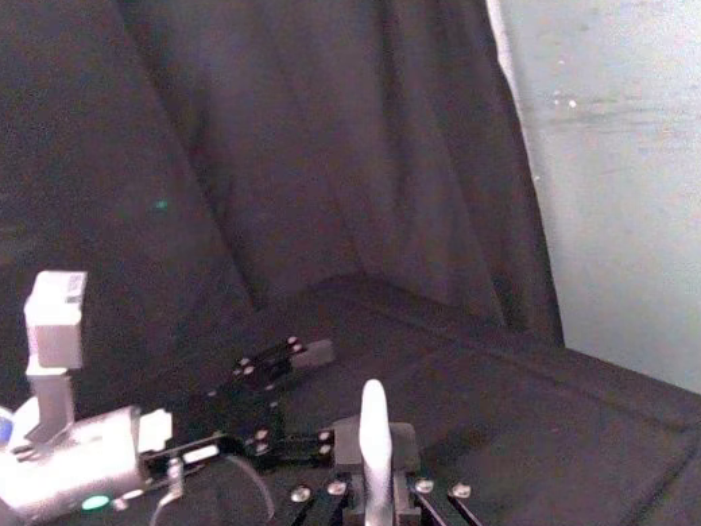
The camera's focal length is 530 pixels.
What's the depth to point 407,215 in inches? Digits only.
Answer:
34.6
What's the depth to point 62,208 in inches? Digits only.
Answer:
27.8
Please tell me whether point 74,313 or point 236,379 is farther from the camera.
Answer:
point 236,379
Point 57,262 or point 442,374, which one's closer?
Answer:
point 442,374
How far into the scene is point 64,96, counting from the camera in inches? Digits only.
Answer:
26.4
